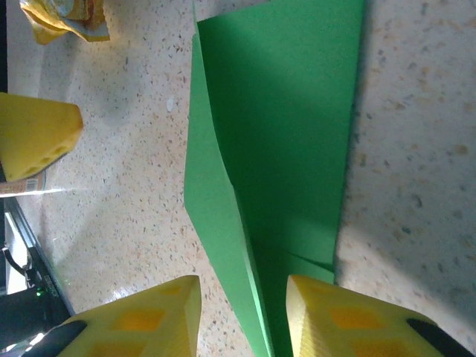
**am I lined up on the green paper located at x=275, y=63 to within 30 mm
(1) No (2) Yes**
1

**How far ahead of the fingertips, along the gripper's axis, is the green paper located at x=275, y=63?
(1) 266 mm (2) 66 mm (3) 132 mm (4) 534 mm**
2

